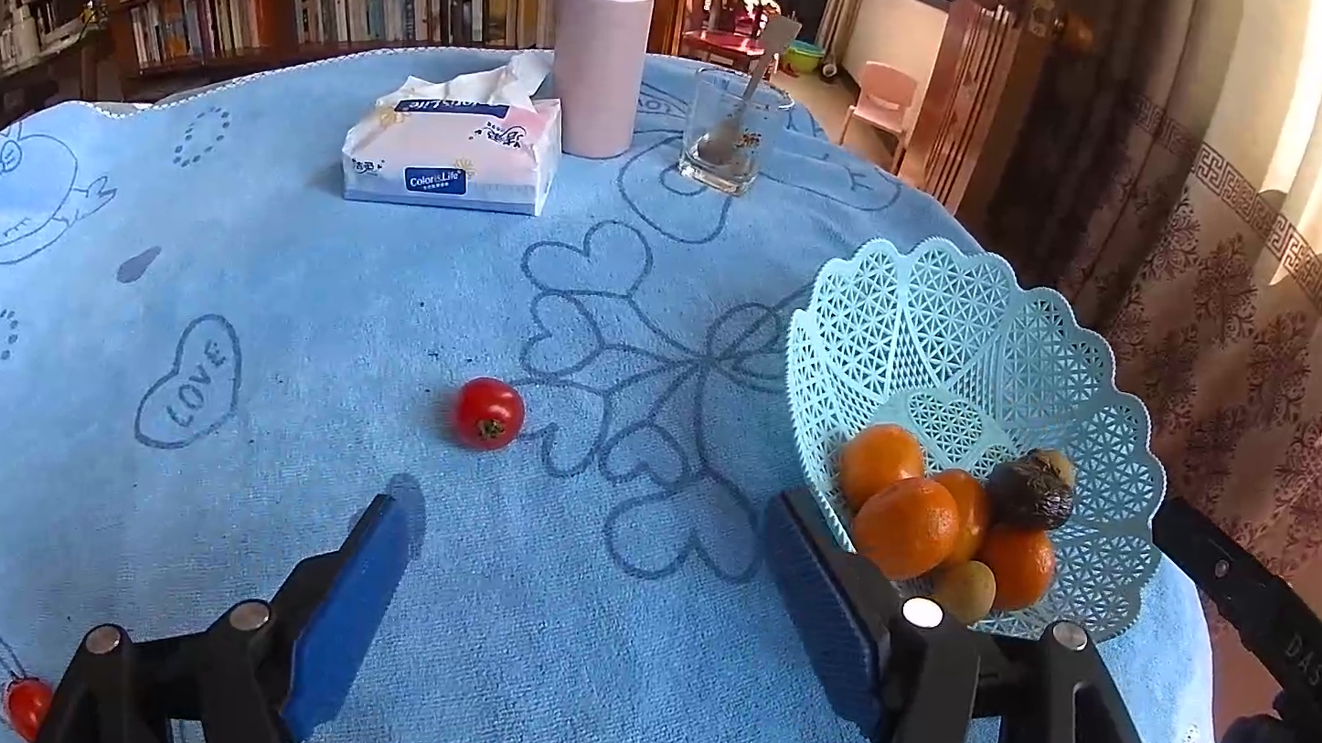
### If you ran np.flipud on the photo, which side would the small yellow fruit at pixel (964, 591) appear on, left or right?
right

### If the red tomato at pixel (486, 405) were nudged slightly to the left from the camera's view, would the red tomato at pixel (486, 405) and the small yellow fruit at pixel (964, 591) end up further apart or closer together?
further apart

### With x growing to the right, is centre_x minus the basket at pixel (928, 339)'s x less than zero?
yes

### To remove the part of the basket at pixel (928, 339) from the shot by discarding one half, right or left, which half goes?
right

